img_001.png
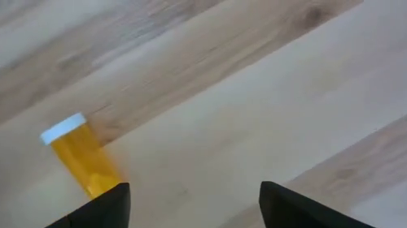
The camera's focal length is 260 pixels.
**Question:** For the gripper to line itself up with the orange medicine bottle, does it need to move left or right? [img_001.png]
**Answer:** left

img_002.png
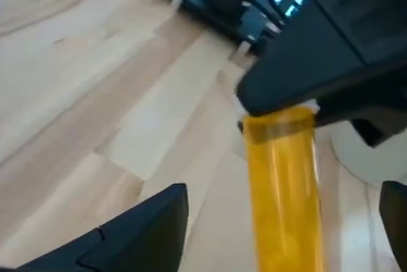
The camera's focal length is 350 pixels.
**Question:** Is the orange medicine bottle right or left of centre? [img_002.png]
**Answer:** right

